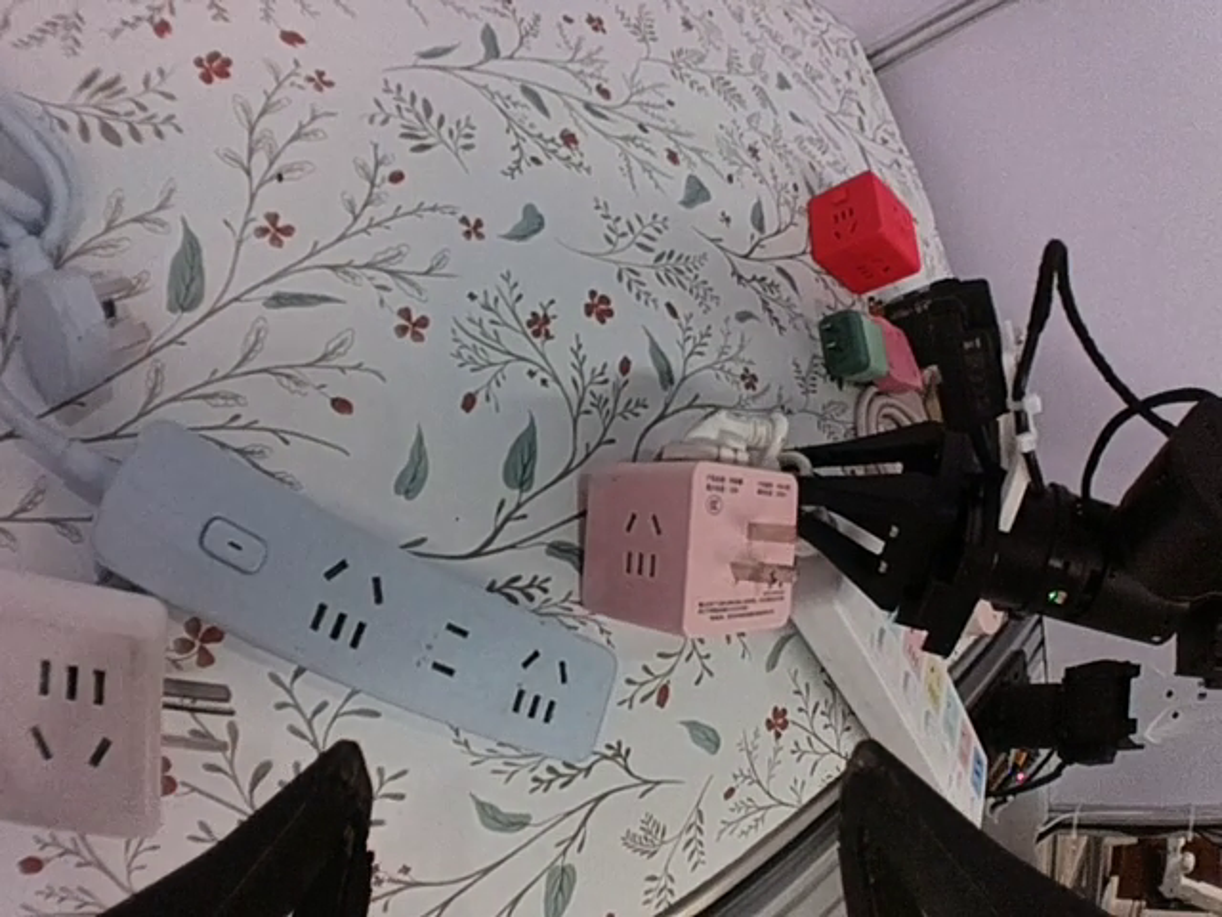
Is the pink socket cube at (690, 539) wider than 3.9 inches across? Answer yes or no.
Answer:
No.
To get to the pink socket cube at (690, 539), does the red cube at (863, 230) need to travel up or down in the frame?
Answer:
Down.
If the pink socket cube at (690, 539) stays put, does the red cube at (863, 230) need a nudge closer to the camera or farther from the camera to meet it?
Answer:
Closer.
